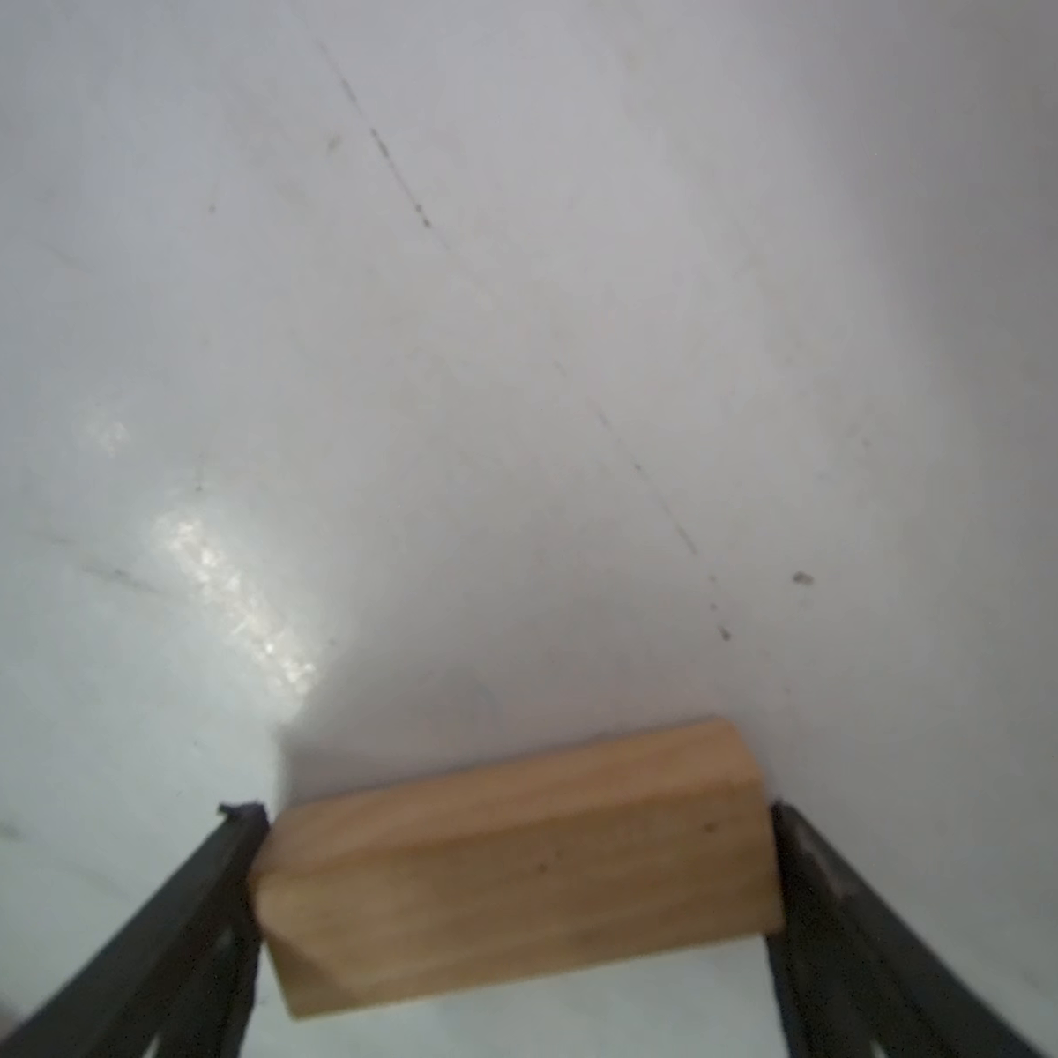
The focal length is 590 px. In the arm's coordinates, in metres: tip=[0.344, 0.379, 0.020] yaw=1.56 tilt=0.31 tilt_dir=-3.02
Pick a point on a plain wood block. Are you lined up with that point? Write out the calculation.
Plain wood block: pixel (592, 853)
Where the gripper would land: (505, 840)
Offset right in the image ≈ 0.013 m
Offset up in the image ≈ 0.007 m, after correcting for the viewing angle (in raw pixels, the point is below the landing spot)
Image right, in the arm's axes = (cos(yaw), sin(yaw)) = (cos(1.56), sin(1.56)) = (0.011, 1.000)
Image up, in the arm's axes = (-sin(yaw), cos(yaw)) = (-1.000, 0.011)
Move = offset right · image right + offset up · image up = 0.013 · (0.011, 1.000) + 0.007 · (-1.000, 0.011) = (-0.007, 0.013) m
Target = tip + move = (0.344, 0.379) + (-0.007, 0.013) = (0.337, 0.392) m
Length of the move = √((-0.007)² + 0.013²) = 0.015 m
Lined up (within 0.02 m)? 0.015 < 0.02, so yes
